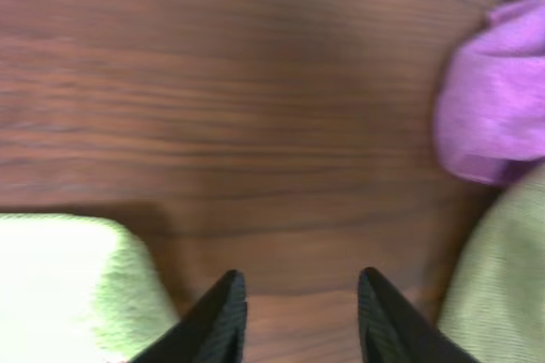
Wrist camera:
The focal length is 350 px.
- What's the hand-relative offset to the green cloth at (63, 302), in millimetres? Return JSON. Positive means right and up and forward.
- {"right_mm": -86, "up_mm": -27, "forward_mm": 23}
